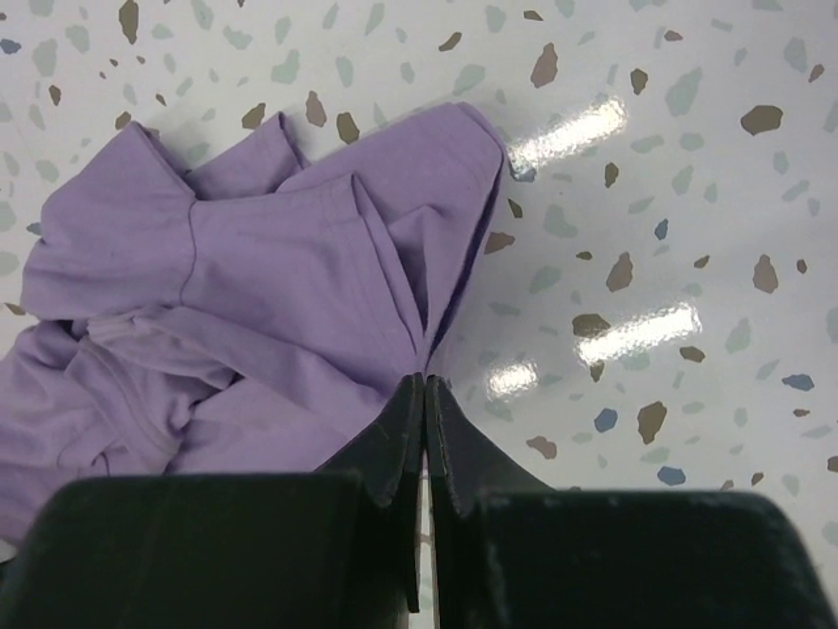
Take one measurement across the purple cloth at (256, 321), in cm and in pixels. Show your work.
Real size ~ 26.6 cm
Opposite edges: (19, 336), (452, 309)
Size in pixels = sqrt((452 - 19)**2 + (336 - 309)**2) = 434 px
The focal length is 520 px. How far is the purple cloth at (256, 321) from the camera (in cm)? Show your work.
Distance from the camera = focal length * real size / size in pixels = 520 * 26.6 / 434 = 31.9 cm
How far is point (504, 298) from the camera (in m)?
0.304
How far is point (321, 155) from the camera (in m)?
0.308
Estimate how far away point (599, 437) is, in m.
0.309
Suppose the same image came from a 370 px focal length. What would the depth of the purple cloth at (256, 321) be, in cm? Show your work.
Distance from the camera = focal length * real size / size in pixels = 370 * 26.6 / 434 = 22.7 cm
